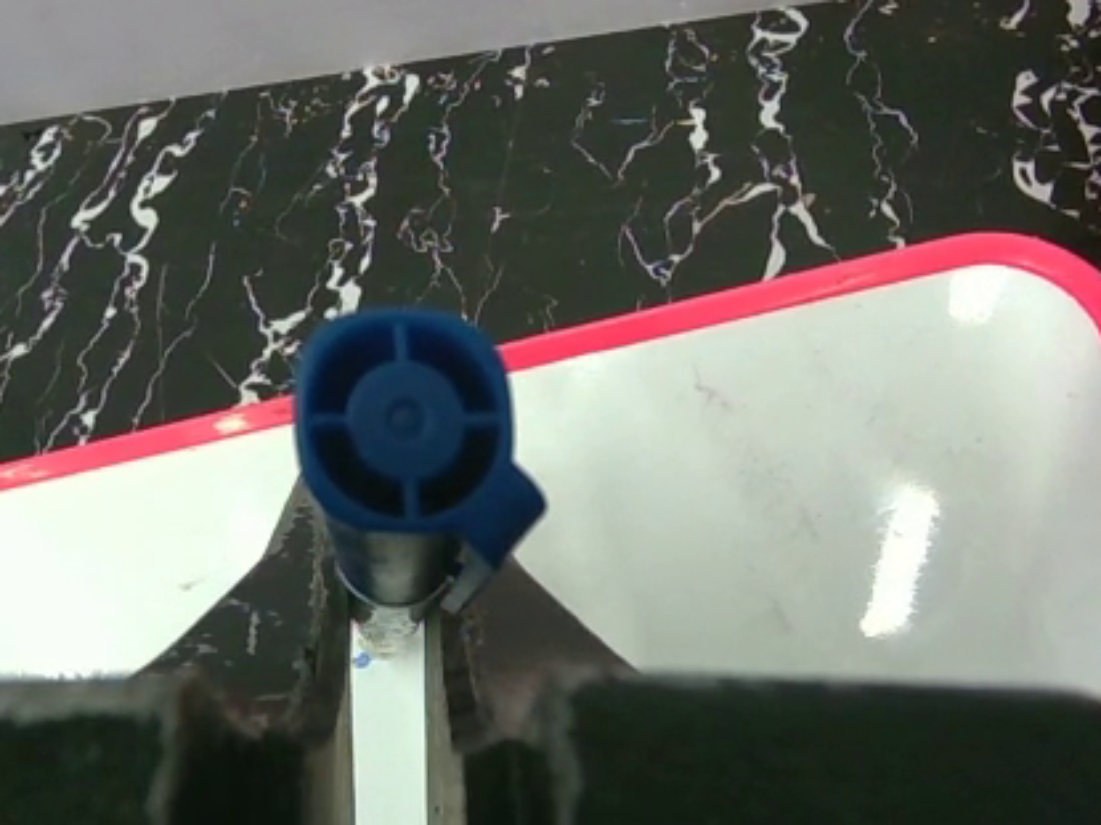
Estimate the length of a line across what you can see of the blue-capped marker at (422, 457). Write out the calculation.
Real span ≈ 1.2 cm
Edges: (312, 490), (511, 431)
Apparent span = √((511 - 312)² + (490 - 431)²) = 208 px
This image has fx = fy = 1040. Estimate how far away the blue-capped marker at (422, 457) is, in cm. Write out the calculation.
Distance = focal length · real span / apparent span = 1040 · 1.2 / 208 = 6.0 cm
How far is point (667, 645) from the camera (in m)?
0.21
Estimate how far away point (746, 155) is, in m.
0.47
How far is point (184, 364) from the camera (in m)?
0.51
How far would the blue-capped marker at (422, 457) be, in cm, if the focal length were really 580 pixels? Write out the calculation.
Distance = focal length · real span / apparent span = 580 · 1.2 / 208 = 3.3 cm
